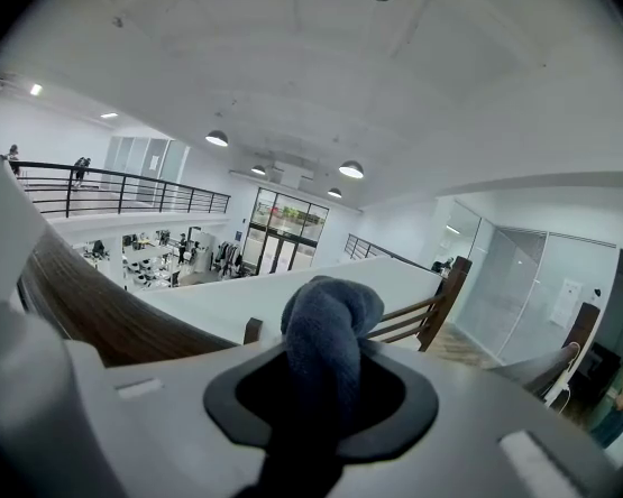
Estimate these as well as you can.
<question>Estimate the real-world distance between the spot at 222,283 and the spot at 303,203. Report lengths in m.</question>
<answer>Roughly 6.46 m.</answer>
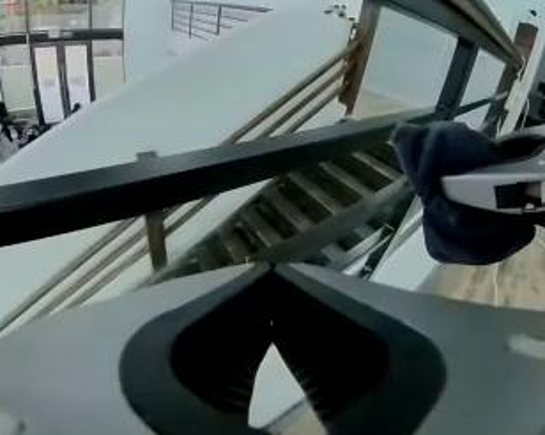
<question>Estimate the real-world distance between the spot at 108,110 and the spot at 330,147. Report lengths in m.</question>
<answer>Roughly 1.56 m.</answer>
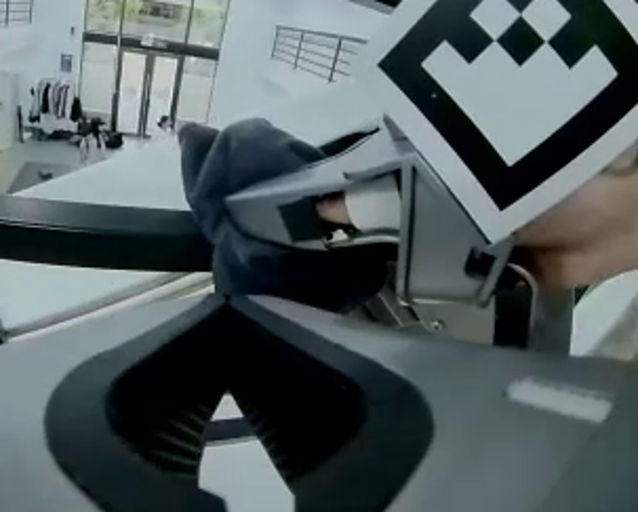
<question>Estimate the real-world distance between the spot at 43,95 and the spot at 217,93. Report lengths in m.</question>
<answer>Roughly 4.22 m.</answer>
